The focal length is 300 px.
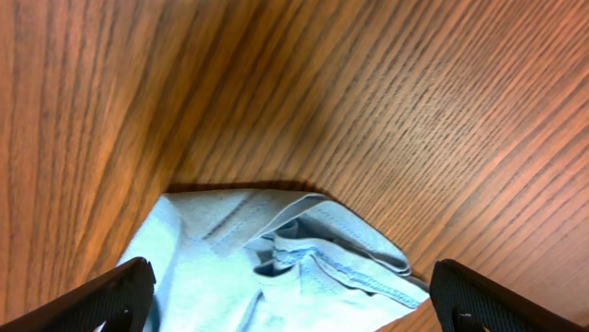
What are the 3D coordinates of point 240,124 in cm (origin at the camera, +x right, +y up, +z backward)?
(-2.2, 1.7, -12.6)

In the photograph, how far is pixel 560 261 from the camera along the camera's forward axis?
0.186 metres

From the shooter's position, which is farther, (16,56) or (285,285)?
(285,285)

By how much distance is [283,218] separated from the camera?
0.142 meters

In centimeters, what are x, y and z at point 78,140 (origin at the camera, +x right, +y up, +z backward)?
(-9.0, 1.0, -12.4)

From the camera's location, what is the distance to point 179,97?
11.8 cm

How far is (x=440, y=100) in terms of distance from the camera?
0.127 meters

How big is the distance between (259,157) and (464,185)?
0.104 m

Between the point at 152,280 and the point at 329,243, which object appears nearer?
the point at 152,280

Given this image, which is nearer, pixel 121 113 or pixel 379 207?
pixel 121 113

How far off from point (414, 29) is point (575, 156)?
0.111 metres

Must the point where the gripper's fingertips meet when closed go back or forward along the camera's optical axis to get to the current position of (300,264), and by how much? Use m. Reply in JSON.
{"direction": "forward", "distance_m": 0.055}

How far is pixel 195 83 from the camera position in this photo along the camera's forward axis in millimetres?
116

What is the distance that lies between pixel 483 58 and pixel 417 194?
67mm

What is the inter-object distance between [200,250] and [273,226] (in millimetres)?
43

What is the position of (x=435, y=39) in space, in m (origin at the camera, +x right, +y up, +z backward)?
(0.056, 0.048, -0.115)

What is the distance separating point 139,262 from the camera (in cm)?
8.8

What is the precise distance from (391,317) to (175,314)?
13.1 cm

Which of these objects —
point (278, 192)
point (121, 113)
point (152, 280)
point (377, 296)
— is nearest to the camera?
point (152, 280)

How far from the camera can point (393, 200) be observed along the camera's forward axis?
0.152 metres

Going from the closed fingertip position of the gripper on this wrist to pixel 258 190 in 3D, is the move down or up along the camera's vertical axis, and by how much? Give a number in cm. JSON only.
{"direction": "up", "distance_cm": 2.3}

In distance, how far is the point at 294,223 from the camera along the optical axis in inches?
5.70

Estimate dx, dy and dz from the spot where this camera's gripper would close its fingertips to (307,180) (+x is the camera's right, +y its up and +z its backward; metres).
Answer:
(0.008, 0.027, -0.047)

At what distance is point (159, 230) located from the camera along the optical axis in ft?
0.487

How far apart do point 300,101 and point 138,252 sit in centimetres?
11.4

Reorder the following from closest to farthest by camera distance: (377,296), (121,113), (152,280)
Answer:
(152,280)
(121,113)
(377,296)

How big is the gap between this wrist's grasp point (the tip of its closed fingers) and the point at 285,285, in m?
0.067
